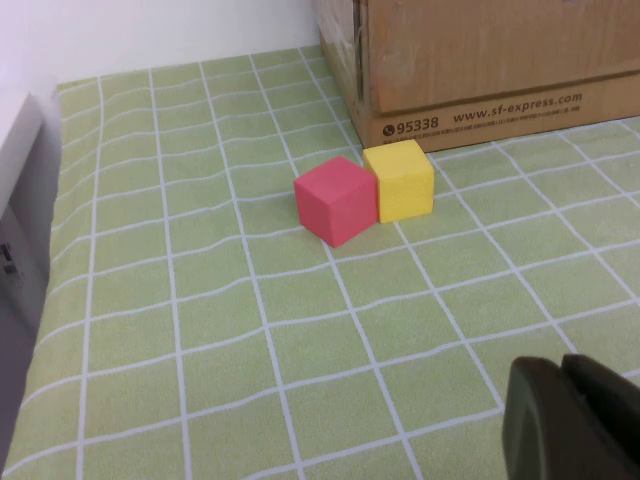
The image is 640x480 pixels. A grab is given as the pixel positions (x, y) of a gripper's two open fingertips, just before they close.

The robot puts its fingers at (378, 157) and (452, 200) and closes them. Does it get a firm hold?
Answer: No

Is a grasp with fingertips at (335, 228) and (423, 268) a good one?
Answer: No

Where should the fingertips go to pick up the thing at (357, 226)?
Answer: [[295, 205], [340, 245]]

